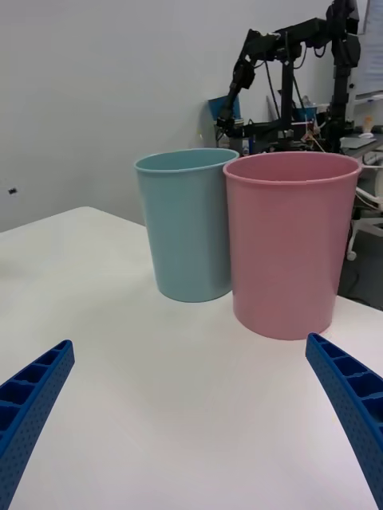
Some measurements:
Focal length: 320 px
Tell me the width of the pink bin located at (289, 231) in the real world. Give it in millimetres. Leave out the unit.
141
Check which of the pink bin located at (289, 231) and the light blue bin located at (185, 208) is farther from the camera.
light blue bin
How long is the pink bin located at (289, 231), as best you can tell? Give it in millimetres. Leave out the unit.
265
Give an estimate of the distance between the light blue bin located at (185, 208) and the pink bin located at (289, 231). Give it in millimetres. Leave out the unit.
154
